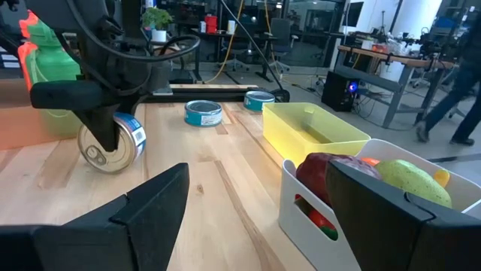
For a two-finger grasp, how wide is the tin can at (256, 98) in millimeters?

79

Could you check which is nearer to the camera, the bin at (293, 132) or the green pear?

green pear

